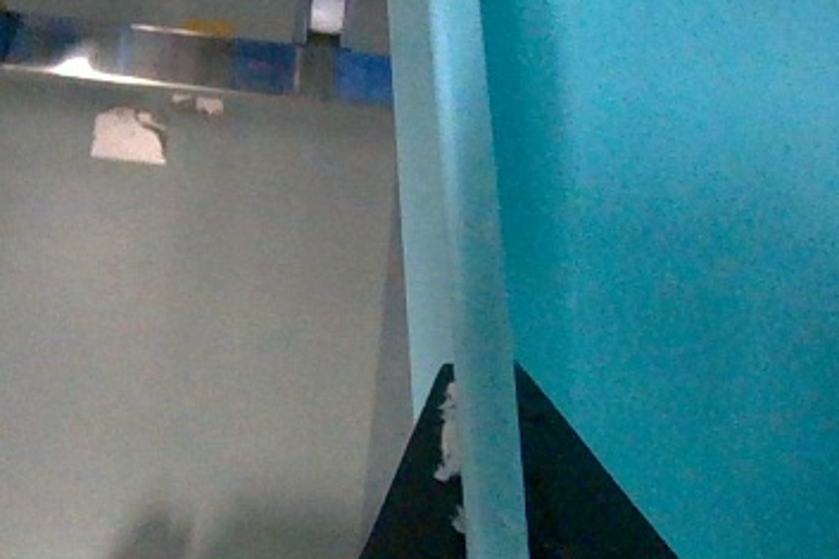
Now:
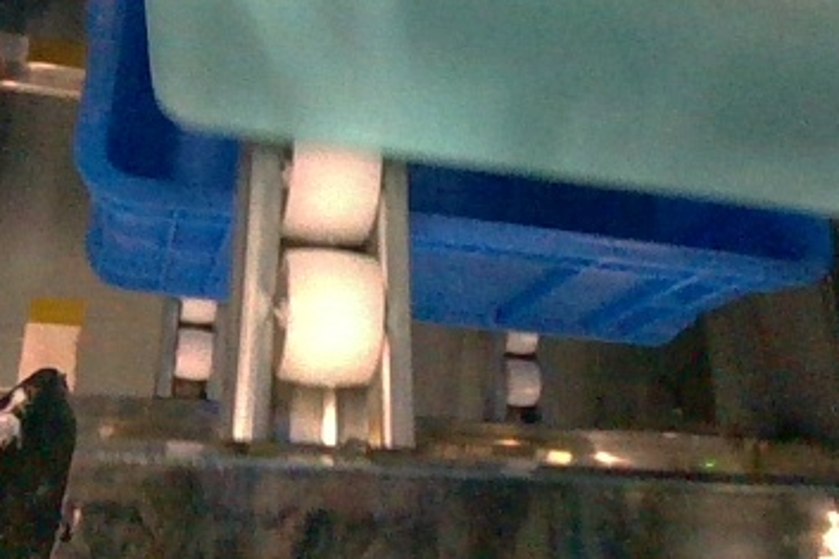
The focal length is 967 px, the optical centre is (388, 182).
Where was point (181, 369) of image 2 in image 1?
[313, 14]
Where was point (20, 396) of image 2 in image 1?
on the gripper
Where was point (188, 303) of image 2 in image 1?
out of view
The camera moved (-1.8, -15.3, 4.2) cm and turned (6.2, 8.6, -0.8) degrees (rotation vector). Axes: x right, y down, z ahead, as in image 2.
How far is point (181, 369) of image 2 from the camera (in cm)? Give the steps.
Same point in image 1: (313, 14)
Lens distortion: small
Corrected for the turn = (313, 14) rotated by (-6.2, -8.6, 0.8) degrees = (168, 116)
Parallax in y = 116 - 369 = -253 px
Pixels from centre = 116 - 182 = -66 px
Depth = (focal length * move down - pixels from centre * move ahead) / parallax = (967 * (-15.3) - (-66) * 4.2) / (-253) = (-14795.1 - (-277.2)) / (-253) = -14517.9 / (-253) = 57.4 cm
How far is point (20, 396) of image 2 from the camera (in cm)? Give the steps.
Same point in image 1: it moves with the camera, so can't triangulate
Depth ~ 8.8 cm
